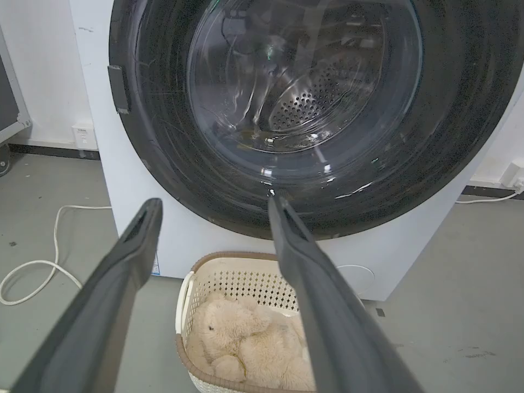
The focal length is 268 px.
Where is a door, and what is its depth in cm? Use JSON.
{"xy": [180, 153], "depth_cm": 40.6}
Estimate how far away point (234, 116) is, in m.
0.432
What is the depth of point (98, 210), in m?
0.870
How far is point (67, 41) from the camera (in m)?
0.871
